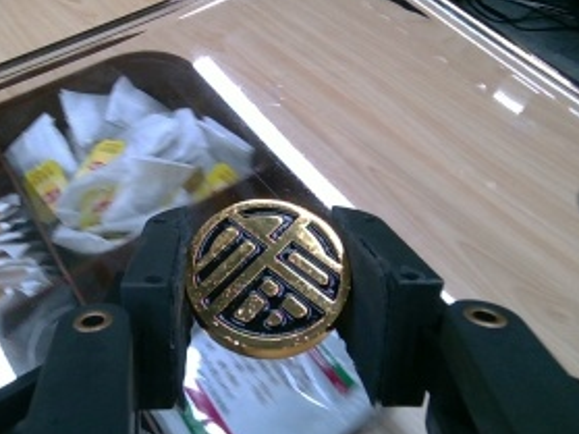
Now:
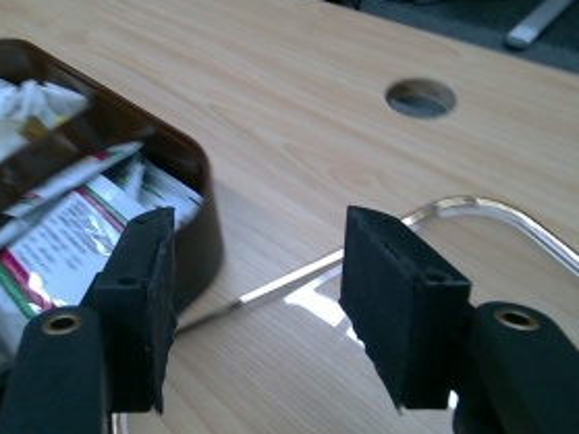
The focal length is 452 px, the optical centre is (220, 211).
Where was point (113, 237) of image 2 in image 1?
[308, 369]
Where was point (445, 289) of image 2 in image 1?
on the gripper
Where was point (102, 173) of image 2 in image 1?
hidden
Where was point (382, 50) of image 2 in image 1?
[572, 138]
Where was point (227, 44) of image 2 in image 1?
[386, 89]
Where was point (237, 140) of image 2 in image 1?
[403, 221]
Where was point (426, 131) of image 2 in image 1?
out of view
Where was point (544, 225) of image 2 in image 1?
out of view
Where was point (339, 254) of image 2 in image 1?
hidden
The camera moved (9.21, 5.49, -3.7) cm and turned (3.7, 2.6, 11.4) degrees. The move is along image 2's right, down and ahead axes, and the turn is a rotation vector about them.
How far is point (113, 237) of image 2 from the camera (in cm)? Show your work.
In image 1: (308, 369)
Lens distortion: small
Without the rotation = (308, 369) rotated by (-3.7, -2.6, -11.4) degrees = (322, 382)
Parallax in x = 322 − 113 = 209 px
Pixels from centre = 322 − 220 = 102 px
Depth = (focal length × move right − pixels from centre × move ahead) ÷ parallax = (452 × 9.21 − 102 × (-3.7)) ÷ 209 = (4162.92 − (-377.4)) ÷ 209 = 4540.32 ÷ 209 = 21.7 cm
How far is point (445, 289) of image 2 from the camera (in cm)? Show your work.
In image 1: it moves with the camera, so can't triangulate
Estimated depth ≈ 6.9 cm
